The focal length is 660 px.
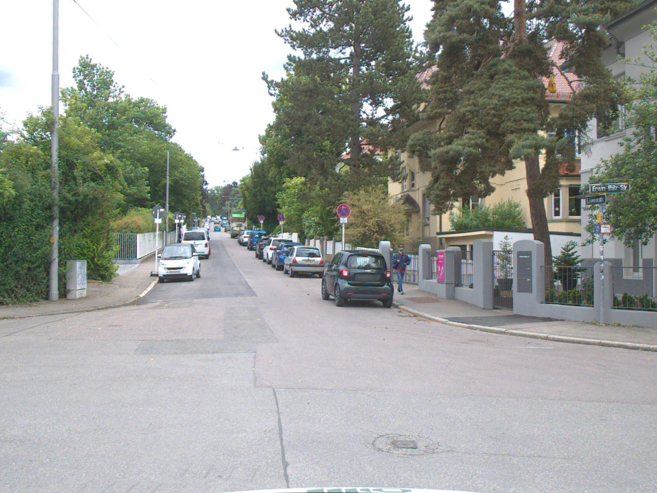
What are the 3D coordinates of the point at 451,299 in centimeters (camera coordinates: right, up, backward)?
(373, -153, -2008)

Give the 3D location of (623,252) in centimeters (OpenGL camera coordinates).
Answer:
(896, -17, -2019)

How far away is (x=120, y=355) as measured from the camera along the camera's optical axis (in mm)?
9895

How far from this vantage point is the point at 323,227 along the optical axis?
4153 centimetres

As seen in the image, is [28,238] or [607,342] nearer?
[607,342]

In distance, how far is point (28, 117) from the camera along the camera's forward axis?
1930 cm

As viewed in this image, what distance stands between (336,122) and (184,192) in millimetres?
31336

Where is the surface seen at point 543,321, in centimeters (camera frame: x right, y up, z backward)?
(493, -163, -1525)

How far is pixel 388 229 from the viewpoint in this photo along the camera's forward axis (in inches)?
1365

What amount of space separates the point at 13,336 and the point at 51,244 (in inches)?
298

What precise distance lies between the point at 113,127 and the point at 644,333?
4720 centimetres

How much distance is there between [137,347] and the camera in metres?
10.7

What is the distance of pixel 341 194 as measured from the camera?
37175mm

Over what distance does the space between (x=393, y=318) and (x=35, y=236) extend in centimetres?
992

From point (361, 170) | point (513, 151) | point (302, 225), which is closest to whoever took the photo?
point (513, 151)

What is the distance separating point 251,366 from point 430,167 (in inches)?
446

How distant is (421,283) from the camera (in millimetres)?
23628

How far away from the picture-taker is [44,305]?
1817cm

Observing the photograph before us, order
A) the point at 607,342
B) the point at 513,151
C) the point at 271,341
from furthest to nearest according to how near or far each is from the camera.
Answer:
the point at 513,151 > the point at 607,342 > the point at 271,341

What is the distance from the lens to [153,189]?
2537 inches

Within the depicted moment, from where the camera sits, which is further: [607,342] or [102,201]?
[102,201]

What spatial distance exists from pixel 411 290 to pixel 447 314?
23.2ft

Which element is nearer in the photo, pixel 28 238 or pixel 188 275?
pixel 28 238
